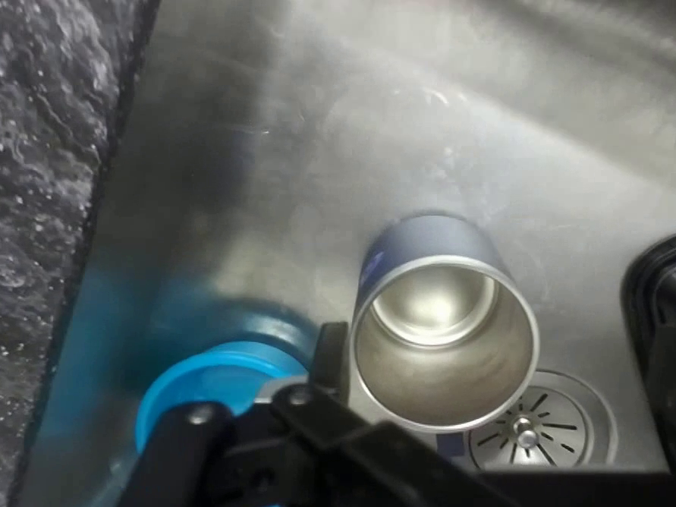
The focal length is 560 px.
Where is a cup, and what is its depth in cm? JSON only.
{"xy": [447, 341], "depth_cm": 35.7}
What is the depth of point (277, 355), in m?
0.34
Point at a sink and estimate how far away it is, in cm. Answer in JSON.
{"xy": [400, 143], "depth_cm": 32.1}
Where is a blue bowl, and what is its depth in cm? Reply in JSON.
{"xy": [215, 379], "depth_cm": 34.8}
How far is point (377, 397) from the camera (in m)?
0.28
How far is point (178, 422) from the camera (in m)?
0.10
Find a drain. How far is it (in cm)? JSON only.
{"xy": [545, 428], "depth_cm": 38.4}
